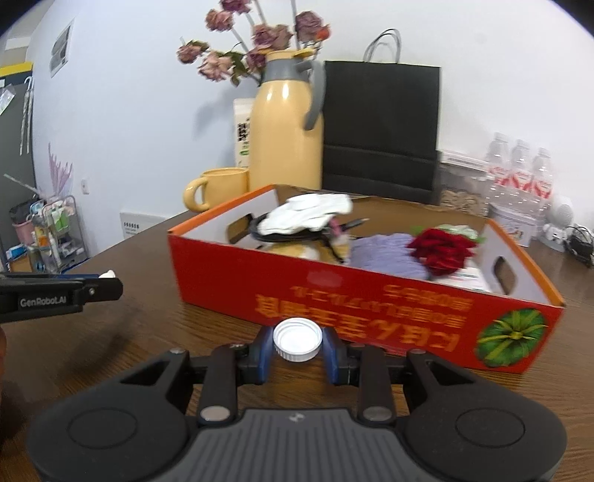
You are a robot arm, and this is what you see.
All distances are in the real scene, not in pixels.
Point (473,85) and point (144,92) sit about 42 in from each other.
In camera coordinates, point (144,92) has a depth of 30 in.
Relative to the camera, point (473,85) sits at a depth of 17 in.
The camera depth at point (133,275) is 11 in.
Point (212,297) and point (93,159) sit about 54 in from each other.
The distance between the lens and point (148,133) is 33 in.
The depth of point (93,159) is 40 in.
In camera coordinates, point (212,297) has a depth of 9 in.
